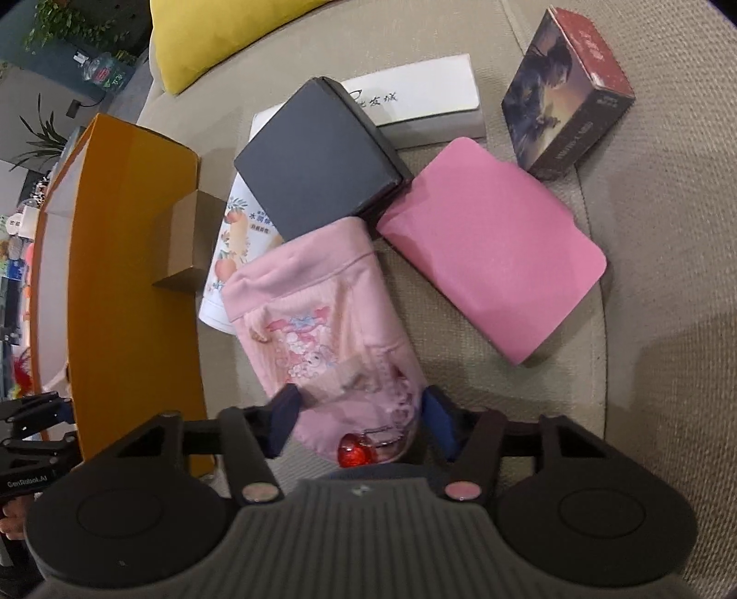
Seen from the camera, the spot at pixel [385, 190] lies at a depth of 14 cm.
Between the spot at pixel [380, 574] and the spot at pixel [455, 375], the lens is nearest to the spot at pixel [380, 574].
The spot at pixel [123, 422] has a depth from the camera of 17 cm.
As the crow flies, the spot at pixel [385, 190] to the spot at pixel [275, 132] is 7 cm.
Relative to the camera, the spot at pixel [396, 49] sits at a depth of 20 cm.
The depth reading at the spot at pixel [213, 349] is 25 cm.
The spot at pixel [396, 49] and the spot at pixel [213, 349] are 27 cm apart.
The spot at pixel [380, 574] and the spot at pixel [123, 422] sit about 20 cm from each other.
